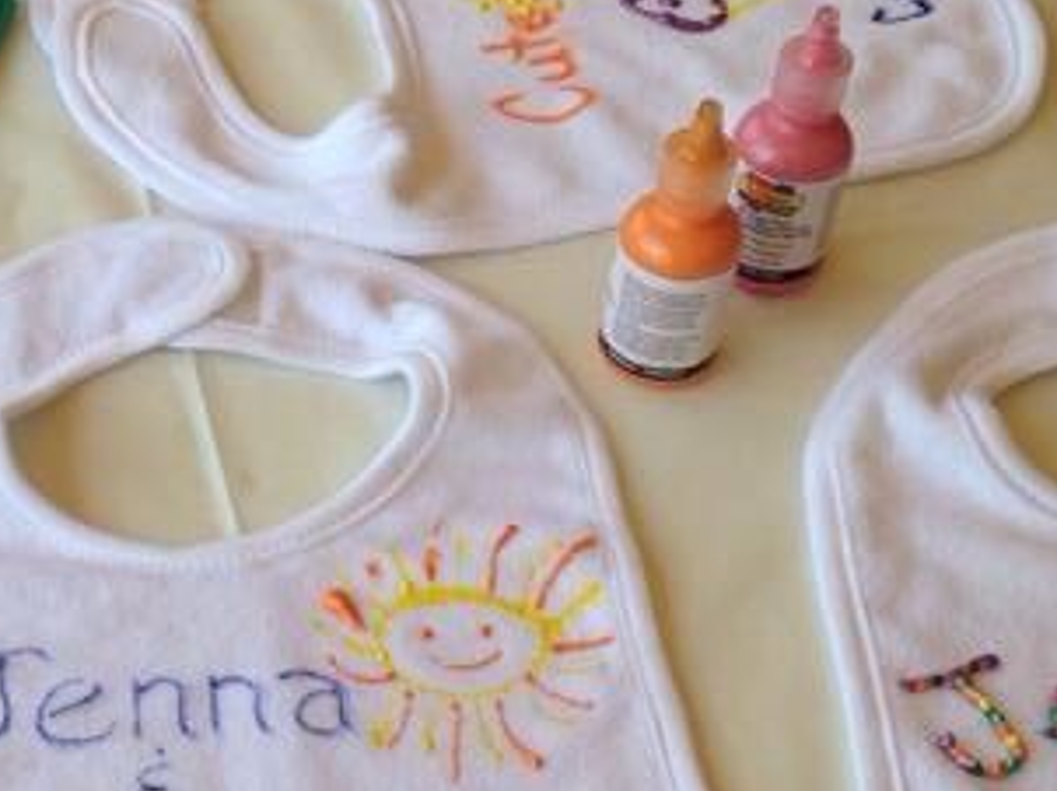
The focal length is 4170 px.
breadth of the fabric paint bottle at (x=796, y=159) - 1.2 in
breadth of the orange paint bottle at (x=673, y=260) - 1.2 in
point-to-point distance the fabric paint bottle at (x=796, y=159)–the orange paint bottle at (x=673, y=260) - 1.9 in
estimated depth of the fabric paint bottle at (x=796, y=159) - 44.4 in
